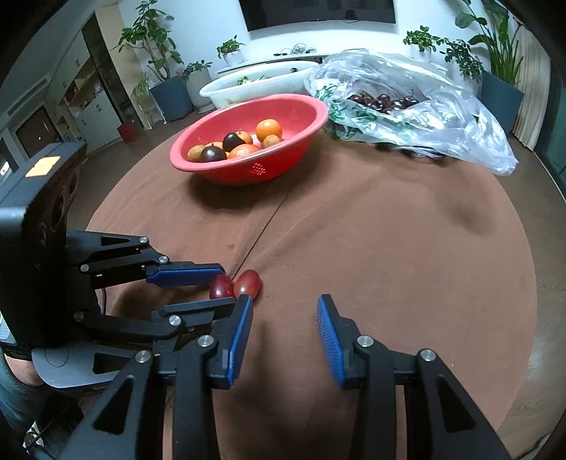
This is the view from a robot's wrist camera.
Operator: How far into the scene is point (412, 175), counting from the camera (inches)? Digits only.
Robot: 8.1
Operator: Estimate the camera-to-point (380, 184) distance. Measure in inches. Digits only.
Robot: 8.1
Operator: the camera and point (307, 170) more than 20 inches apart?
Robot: Nope
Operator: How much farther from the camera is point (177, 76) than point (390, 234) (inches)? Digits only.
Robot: 54.0
